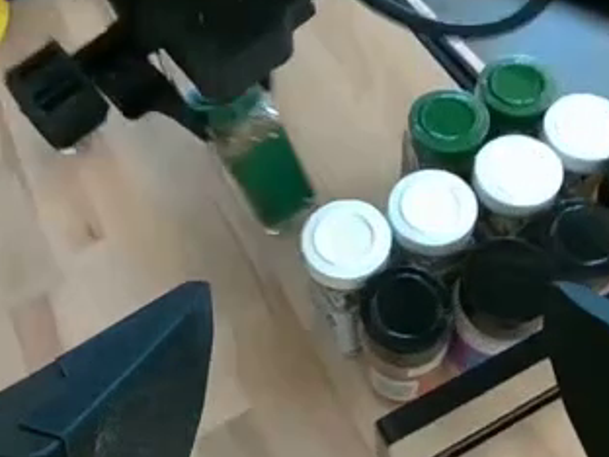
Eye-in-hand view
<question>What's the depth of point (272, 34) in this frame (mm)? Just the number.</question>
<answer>266</answer>
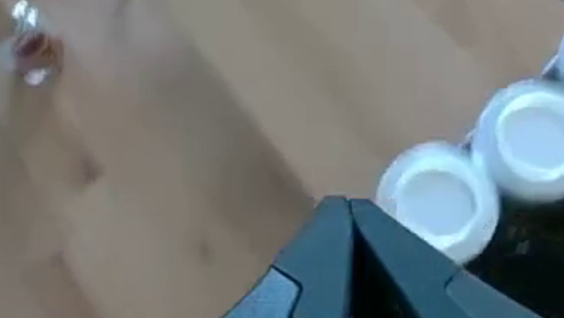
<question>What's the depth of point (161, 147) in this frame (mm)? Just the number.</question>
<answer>399</answer>
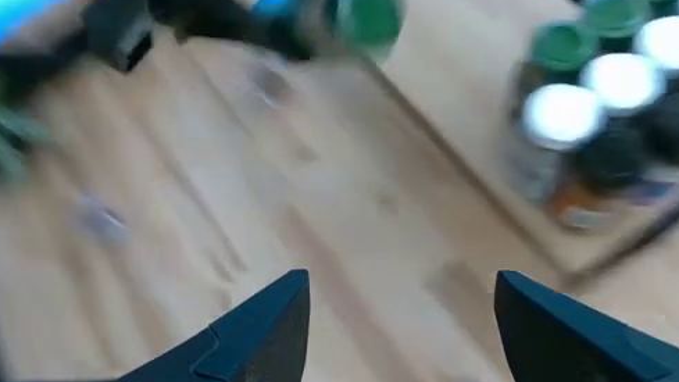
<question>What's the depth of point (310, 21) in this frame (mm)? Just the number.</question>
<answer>245</answer>
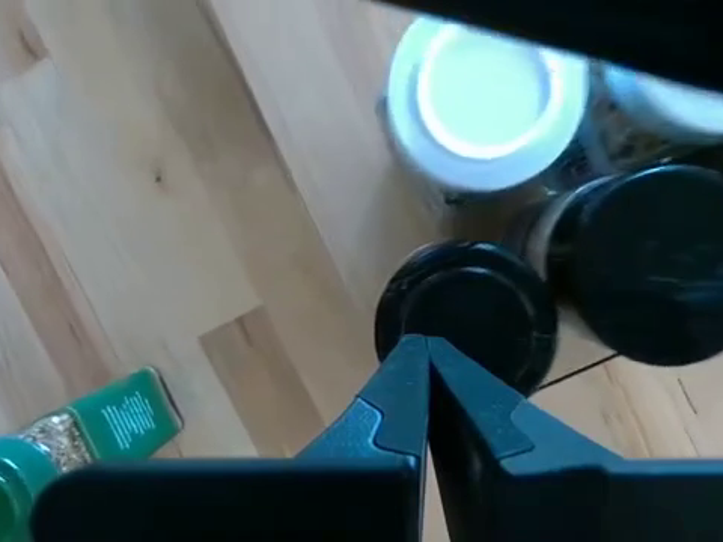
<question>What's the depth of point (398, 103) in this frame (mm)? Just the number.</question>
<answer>112</answer>
